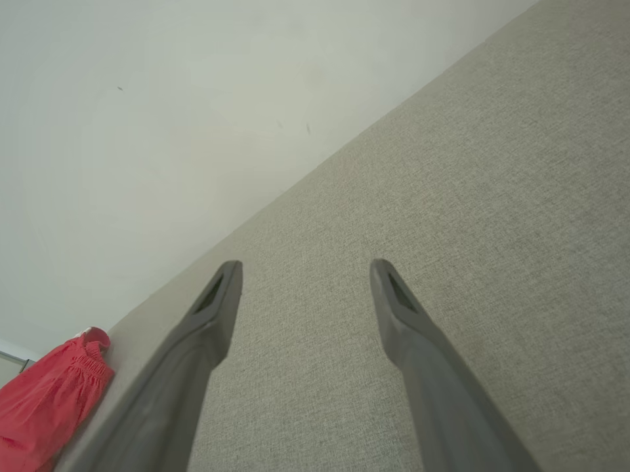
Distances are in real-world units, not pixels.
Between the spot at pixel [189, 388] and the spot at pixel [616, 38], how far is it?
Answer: 0.331 metres
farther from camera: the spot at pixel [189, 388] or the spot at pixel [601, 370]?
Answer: the spot at pixel [601, 370]
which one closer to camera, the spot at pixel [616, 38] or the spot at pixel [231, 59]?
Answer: the spot at pixel [616, 38]
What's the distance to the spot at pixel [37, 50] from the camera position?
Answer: 0.439 metres
